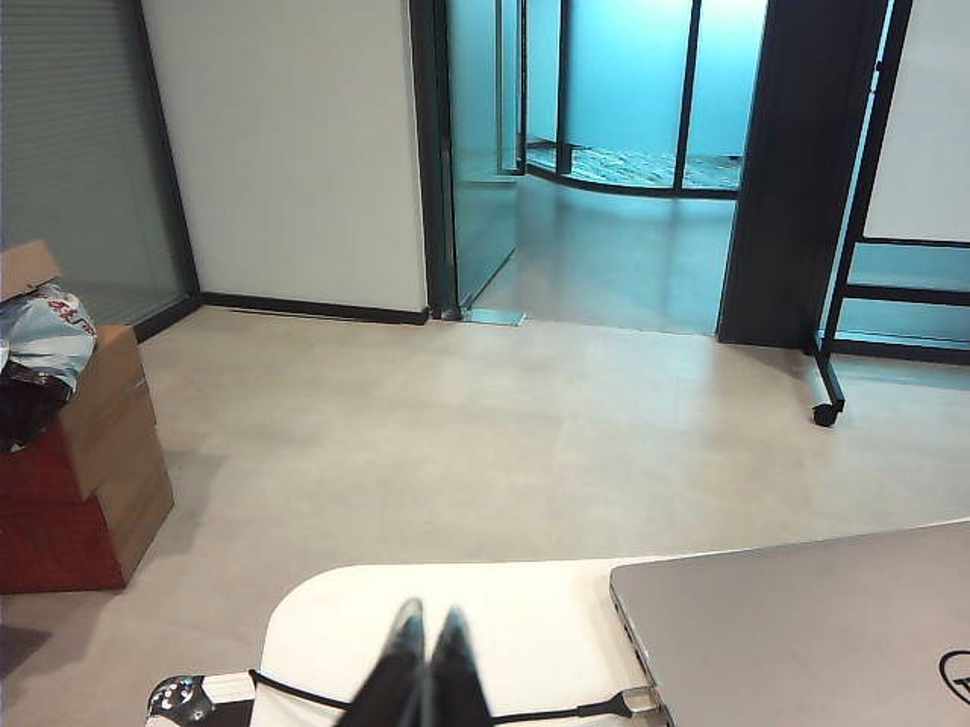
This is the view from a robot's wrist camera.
how far forward along the gripper's axis is the silver Dell laptop relative to the finger tips
Use inches. Round it. Answer: 8
sideways offset the silver Dell laptop vs gripper
Use inches. Round it. Count right as positive. Answer: 7
